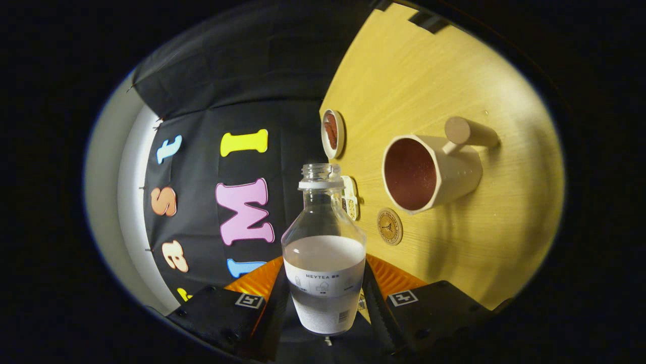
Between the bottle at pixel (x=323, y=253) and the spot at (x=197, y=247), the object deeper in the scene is the spot at (x=197, y=247).
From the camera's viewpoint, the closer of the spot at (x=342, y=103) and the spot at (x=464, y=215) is the spot at (x=464, y=215).
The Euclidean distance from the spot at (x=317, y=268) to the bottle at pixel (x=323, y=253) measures 0.5 in.
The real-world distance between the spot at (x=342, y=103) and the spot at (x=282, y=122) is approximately 18.6 in.
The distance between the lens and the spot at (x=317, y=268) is 3.5 in.
